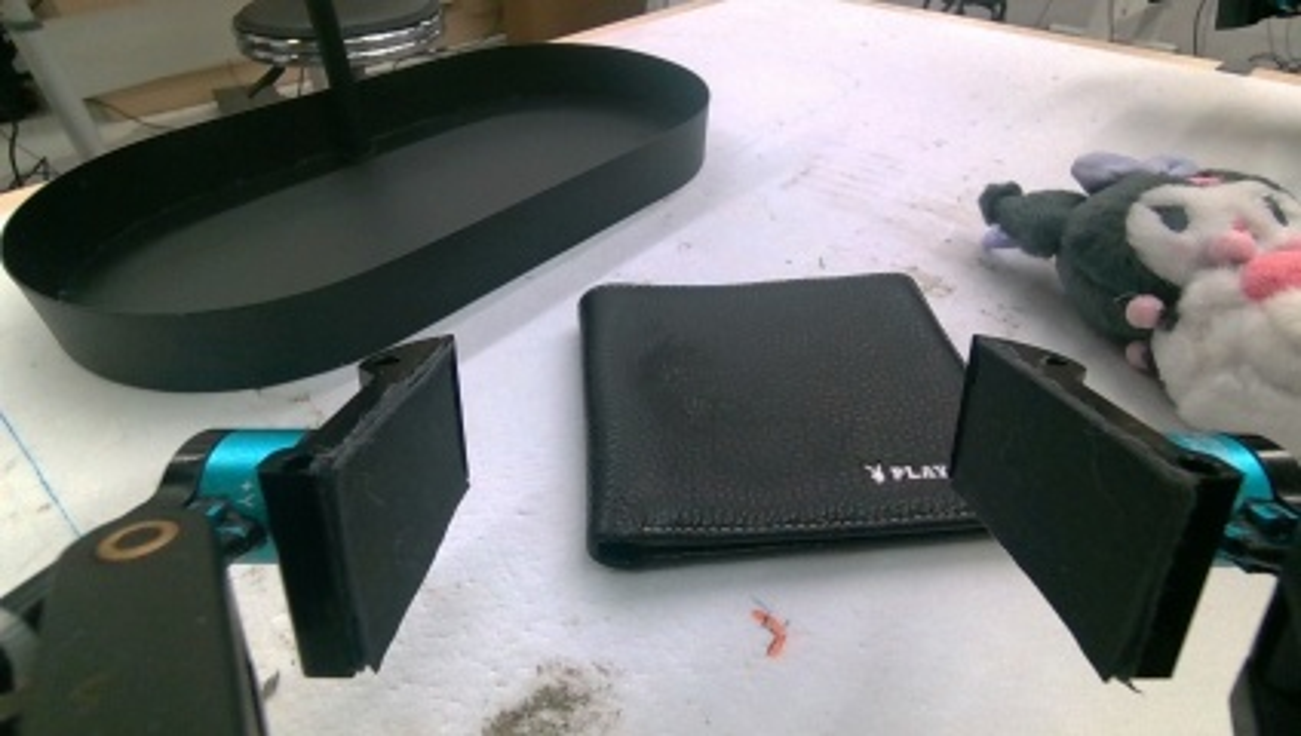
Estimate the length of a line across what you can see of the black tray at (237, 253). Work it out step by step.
Physical size ~ 25.2 cm
Edge pixels: (39, 308), (705, 126)
Apparent size = sqrt((705 - 39)**2 + (308 - 126)**2) = 690 px
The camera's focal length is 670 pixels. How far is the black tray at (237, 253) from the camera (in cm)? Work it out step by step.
Distance = focal length * physical size / apparent size = 670 * 25.2 / 690 = 24.5 cm
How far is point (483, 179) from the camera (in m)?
0.314
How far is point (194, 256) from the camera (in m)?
0.258
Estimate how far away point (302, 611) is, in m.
0.069
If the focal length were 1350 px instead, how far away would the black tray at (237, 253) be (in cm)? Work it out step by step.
Distance = focal length * physical size / apparent size = 1350 * 25.2 / 690 = 49.3 cm
